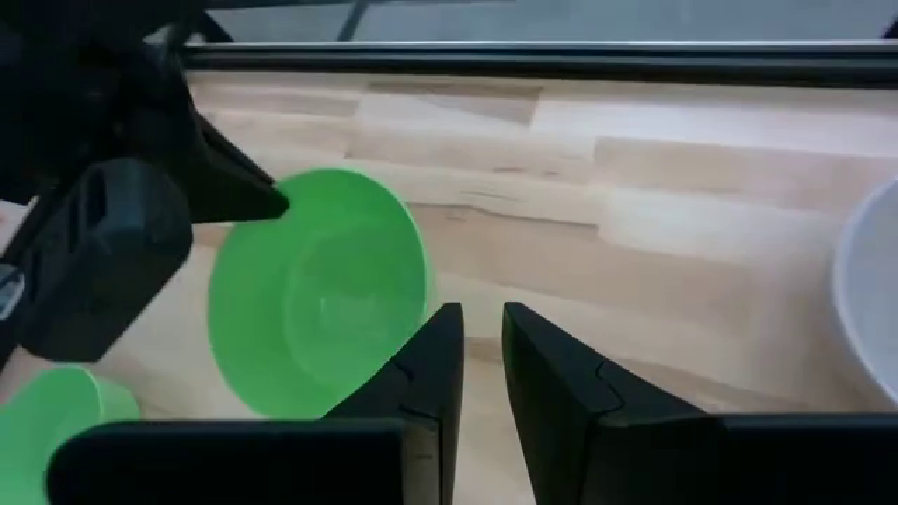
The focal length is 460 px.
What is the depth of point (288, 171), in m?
0.434
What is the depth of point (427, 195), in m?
0.376
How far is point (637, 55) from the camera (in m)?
0.353
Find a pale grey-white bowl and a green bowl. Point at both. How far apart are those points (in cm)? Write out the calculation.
Pale grey-white bowl: at (865, 265), depth ≈ 21.3 cm
Green bowl: at (319, 289), depth ≈ 26.1 cm
Gap in the image plane ≈ 27.0 cm
Depth gap = 26.1 - 21.3 = 4.8 cm
Distance = √(gap in the image plane² + depth gap²) = √(27.0² + 4.8²) = 27.4 cm
